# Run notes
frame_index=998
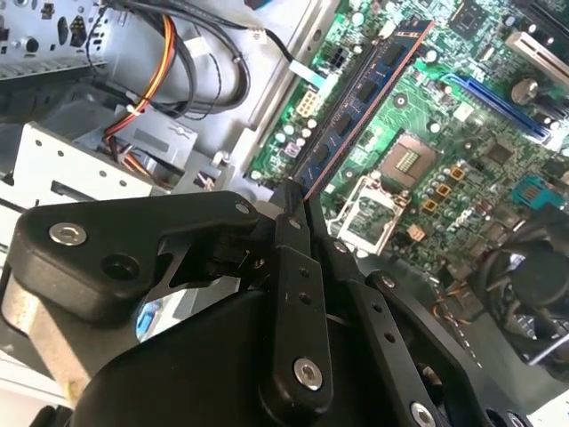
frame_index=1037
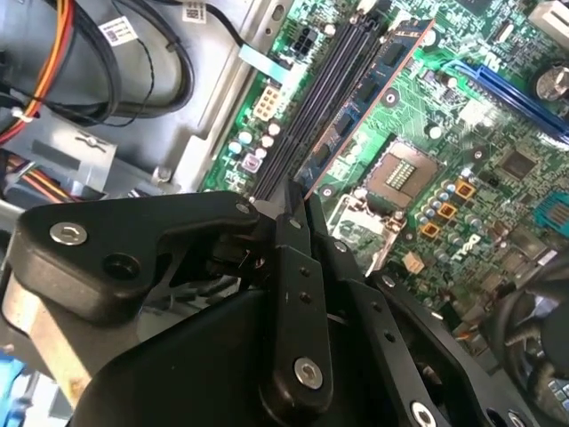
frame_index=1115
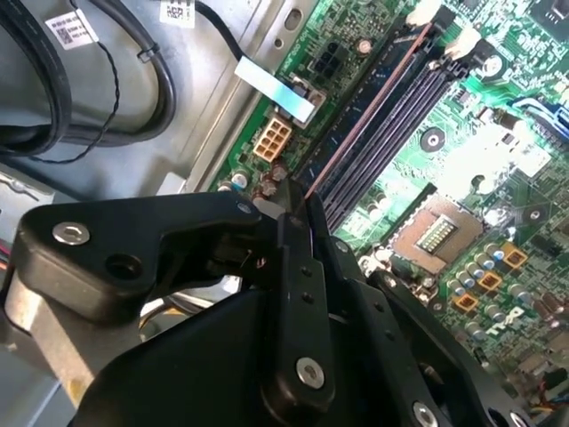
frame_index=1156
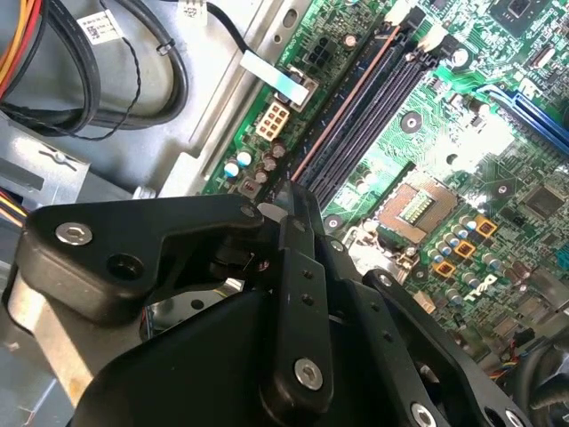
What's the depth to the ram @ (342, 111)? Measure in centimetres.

18.4

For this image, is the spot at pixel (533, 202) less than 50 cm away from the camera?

Yes

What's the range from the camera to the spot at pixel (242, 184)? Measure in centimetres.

20.3

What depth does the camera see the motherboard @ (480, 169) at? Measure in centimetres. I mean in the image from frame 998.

31.3

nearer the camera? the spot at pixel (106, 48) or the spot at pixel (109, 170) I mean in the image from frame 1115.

spot at pixel (106, 48)

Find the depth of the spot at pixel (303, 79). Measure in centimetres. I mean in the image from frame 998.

28.1

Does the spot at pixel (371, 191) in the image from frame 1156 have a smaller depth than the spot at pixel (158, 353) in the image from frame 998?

No

